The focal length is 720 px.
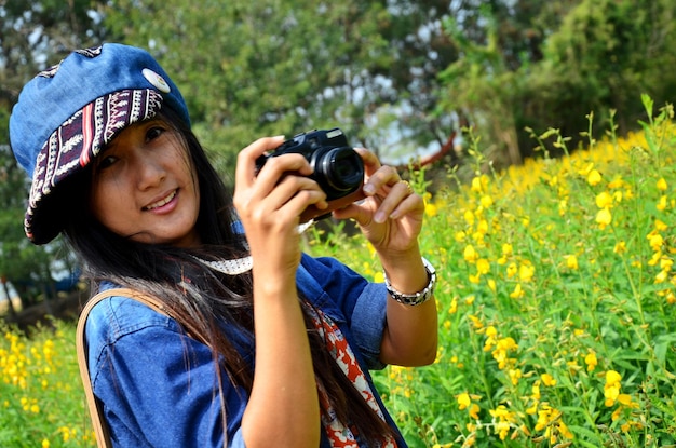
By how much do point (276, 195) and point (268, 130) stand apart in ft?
31.3

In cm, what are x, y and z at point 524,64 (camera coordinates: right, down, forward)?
(359, -308, 1393)

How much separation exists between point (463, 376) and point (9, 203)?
11233 mm

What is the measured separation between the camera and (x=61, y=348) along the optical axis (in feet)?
13.4

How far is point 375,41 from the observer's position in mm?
13344

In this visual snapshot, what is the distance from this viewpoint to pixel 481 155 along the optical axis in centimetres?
238

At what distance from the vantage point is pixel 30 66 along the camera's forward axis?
12.5 meters

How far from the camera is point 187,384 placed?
2.98ft

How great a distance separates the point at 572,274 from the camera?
221cm

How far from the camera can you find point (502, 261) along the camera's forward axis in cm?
199

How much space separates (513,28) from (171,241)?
21281 millimetres

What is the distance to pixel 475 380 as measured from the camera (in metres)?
2.05

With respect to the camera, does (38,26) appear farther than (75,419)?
Yes

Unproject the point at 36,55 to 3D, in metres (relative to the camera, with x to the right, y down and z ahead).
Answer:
(-5.37, -3.00, 12.86)

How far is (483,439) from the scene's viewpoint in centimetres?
192

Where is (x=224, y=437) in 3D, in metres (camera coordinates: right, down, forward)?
(-0.14, 0.26, 0.88)

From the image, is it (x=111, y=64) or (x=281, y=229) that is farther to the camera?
(x=111, y=64)

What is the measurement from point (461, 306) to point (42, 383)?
1.94 metres

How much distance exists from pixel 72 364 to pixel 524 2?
2066 cm

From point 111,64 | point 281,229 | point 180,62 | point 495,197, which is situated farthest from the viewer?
point 180,62

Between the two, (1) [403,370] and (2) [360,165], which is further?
(1) [403,370]

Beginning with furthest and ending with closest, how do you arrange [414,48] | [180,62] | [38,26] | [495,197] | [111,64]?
[414,48] → [38,26] → [180,62] → [495,197] → [111,64]

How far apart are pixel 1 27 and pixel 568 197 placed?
508 inches
